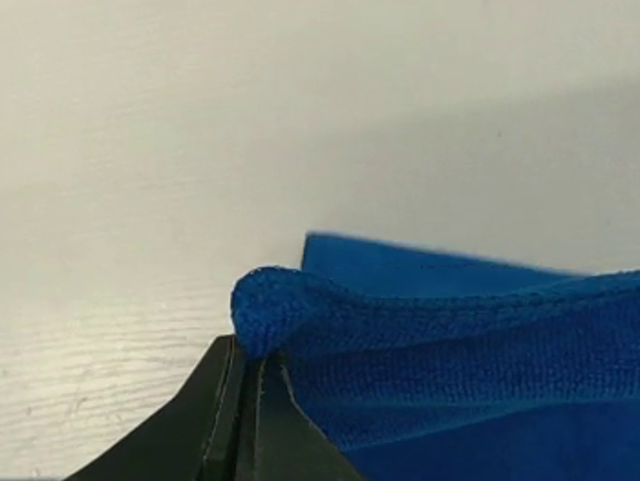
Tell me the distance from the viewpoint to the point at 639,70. The camera is 0.388 metres from the point at 639,70.
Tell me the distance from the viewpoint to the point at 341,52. The camera is 0.377 metres from the point at 341,52.
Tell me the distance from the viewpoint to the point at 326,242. The camera is 0.354 metres from the point at 326,242.
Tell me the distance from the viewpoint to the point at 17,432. The camera is 0.325 metres from the point at 17,432.
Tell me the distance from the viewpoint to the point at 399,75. The camera is 0.377 metres from the point at 399,75.
